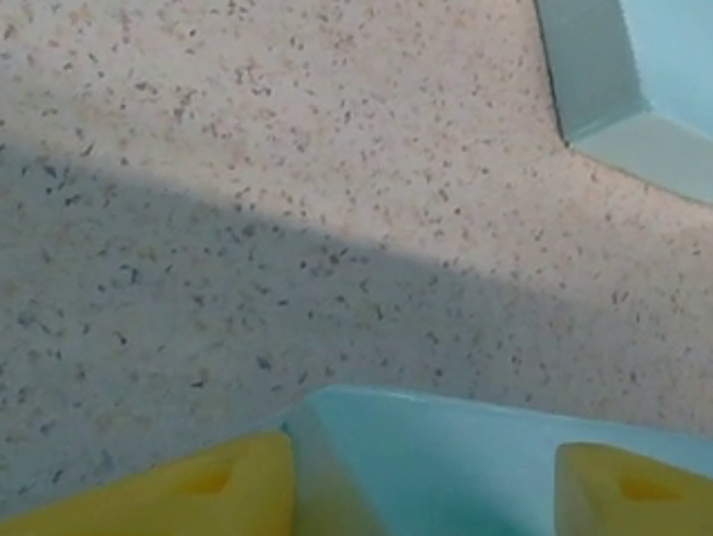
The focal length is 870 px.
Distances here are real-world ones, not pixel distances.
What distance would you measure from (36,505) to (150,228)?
0.220 feet

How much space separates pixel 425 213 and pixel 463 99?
5.8cm

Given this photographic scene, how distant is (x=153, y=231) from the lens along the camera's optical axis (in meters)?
0.215

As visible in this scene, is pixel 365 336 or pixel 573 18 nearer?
pixel 365 336

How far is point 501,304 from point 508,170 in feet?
0.183

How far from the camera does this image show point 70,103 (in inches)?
8.26

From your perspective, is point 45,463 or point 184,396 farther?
point 184,396

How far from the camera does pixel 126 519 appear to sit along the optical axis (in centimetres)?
7.6

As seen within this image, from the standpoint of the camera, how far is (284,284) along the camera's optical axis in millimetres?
238

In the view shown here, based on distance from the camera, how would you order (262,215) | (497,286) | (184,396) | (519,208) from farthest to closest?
(519,208) → (497,286) → (262,215) → (184,396)

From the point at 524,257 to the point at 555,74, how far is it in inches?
3.75

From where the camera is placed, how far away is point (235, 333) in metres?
0.223

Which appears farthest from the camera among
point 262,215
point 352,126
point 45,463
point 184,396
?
point 352,126

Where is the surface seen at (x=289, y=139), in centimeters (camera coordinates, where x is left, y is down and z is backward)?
(1.9, -3.8, -25.4)

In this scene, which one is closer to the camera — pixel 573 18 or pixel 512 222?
pixel 512 222

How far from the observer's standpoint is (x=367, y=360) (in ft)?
0.820

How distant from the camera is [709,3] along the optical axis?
0.403 metres

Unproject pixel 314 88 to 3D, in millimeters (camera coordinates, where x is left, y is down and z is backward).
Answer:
(13, -56, -267)

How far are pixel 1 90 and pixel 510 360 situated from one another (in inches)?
6.94

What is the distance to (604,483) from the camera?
0.080 metres

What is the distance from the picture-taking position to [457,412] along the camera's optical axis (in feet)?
0.391

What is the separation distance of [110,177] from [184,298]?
34 millimetres

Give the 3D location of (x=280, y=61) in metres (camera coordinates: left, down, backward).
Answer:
(0.023, -0.063, -0.260)
